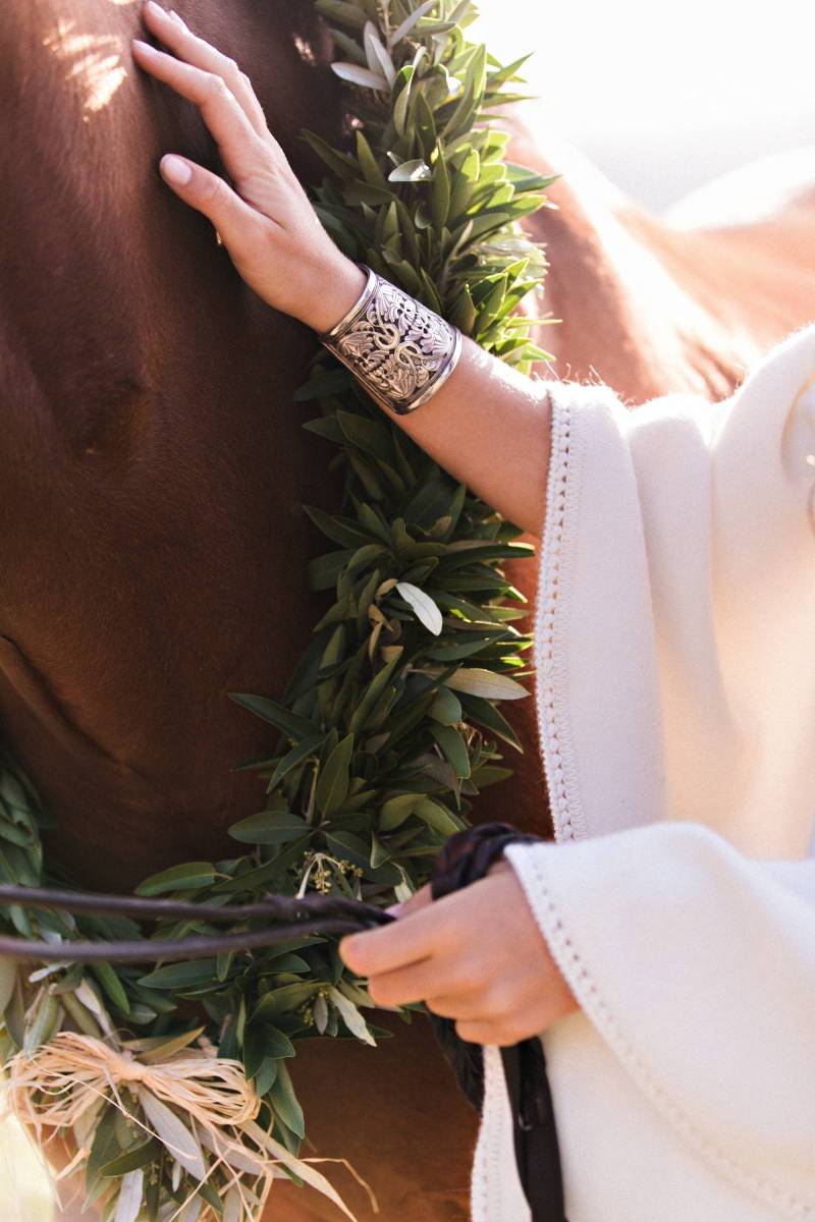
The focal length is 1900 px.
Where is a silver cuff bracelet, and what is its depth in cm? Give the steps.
Position in the image: (395, 344)
Opposite edges: (355, 301), (437, 389)
Apparent size = sqrt((437 - 355)^2 + (389 - 301)^2) = 120 px
Actual size ≈ 5.8 cm
Distance from the camera = focal length * actual size / apparent size = 1900 * 5.8 / 120 = 91.8 cm
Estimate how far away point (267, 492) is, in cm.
97.1
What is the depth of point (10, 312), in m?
0.878
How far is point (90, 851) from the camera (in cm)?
103.4
